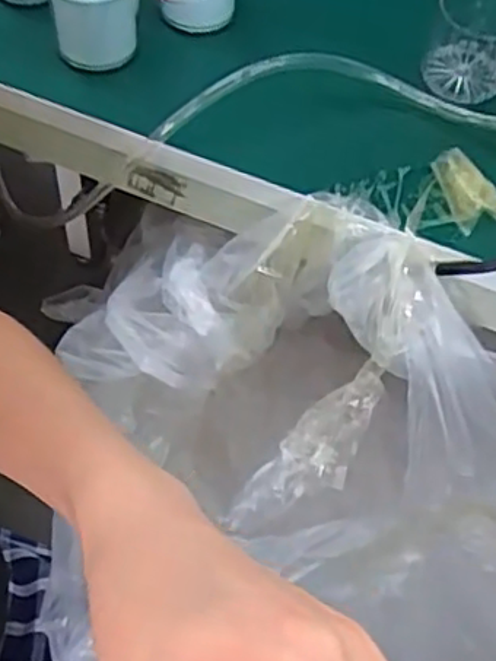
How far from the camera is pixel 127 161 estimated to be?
1.811 ft

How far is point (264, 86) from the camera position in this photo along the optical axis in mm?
535

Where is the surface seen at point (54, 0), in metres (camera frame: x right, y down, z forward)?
(-0.123, -0.207, 0.526)

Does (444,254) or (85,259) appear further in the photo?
(85,259)

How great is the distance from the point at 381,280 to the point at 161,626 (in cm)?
33.2

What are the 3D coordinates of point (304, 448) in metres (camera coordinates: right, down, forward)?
(0.038, 0.082, 0.557)

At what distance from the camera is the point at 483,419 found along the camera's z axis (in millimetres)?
545

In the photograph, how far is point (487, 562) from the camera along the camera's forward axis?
1.922ft

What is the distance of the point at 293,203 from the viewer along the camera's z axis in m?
0.518

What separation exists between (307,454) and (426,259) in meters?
0.154

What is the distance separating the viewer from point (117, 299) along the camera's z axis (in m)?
0.560

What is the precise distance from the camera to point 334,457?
0.550 meters

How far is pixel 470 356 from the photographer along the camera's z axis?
0.522 meters

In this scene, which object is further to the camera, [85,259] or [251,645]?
[85,259]

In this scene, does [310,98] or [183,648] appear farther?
[310,98]

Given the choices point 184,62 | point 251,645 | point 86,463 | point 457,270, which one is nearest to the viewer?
point 251,645

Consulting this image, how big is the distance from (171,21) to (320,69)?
122 millimetres

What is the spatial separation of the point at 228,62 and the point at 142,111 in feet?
0.225

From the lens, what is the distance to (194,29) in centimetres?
58.1

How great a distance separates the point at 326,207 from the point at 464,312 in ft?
0.367

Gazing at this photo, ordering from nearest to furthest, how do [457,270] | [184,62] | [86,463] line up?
[86,463] < [457,270] < [184,62]

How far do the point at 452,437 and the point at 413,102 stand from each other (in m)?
0.218

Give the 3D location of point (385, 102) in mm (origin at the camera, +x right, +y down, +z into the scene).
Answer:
(89, -147, 553)
